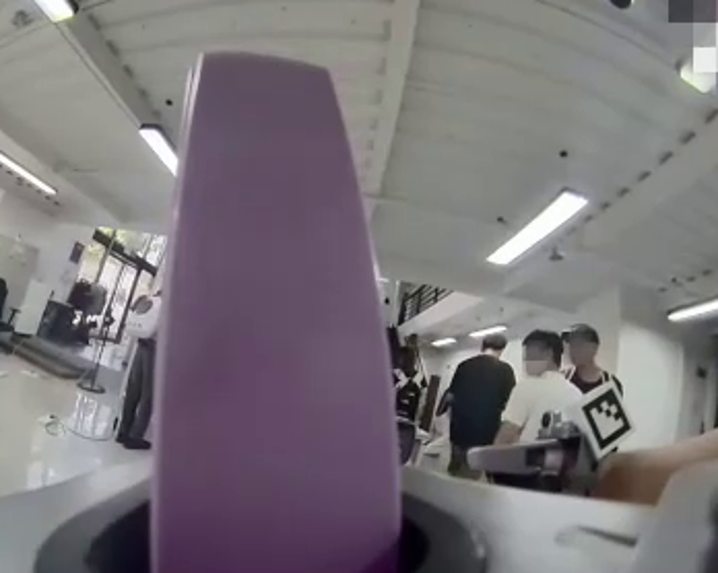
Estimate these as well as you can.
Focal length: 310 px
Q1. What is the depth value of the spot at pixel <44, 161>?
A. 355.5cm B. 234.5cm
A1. B

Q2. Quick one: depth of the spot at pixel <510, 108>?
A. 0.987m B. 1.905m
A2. B

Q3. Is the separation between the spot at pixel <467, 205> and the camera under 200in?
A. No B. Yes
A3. B

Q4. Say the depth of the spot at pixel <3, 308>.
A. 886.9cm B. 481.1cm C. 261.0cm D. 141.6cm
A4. C

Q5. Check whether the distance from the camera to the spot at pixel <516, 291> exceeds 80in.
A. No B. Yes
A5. B

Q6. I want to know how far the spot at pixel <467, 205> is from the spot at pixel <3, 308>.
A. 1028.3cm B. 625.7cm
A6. B

